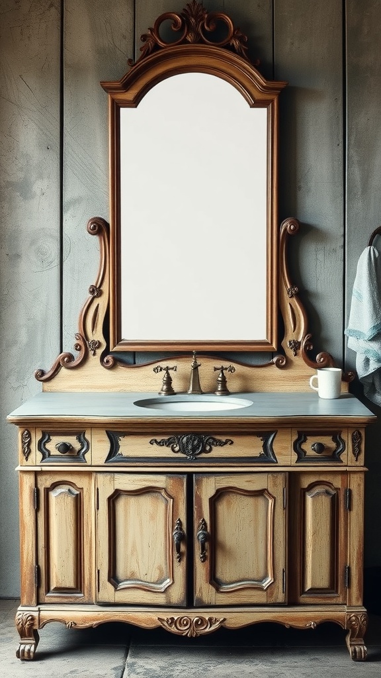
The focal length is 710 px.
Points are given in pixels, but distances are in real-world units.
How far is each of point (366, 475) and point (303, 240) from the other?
108cm

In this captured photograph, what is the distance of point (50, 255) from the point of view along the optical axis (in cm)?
316

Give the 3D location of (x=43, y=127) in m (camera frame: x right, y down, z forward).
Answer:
(-0.64, -0.93, 3.13)

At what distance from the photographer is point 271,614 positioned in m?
2.63

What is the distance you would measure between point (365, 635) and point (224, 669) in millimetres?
651

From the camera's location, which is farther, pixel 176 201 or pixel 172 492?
pixel 176 201

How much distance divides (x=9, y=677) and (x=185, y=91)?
7.91 ft

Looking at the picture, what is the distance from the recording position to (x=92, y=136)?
3.12 metres

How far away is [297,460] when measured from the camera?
2629mm

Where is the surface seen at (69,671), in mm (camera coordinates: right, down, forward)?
(-437, 1201, 2578)

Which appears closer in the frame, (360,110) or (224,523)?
(224,523)

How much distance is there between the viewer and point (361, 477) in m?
2.64

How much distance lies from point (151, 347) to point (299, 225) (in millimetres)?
834

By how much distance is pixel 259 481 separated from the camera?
2615 millimetres

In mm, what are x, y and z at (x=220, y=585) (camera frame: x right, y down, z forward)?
(112, 914, 2641)

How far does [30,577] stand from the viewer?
267 cm

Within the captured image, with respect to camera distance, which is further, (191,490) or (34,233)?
(34,233)

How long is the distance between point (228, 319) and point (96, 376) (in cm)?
63

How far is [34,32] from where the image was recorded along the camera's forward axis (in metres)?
3.12

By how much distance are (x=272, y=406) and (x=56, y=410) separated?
2.69ft

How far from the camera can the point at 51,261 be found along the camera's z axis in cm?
316
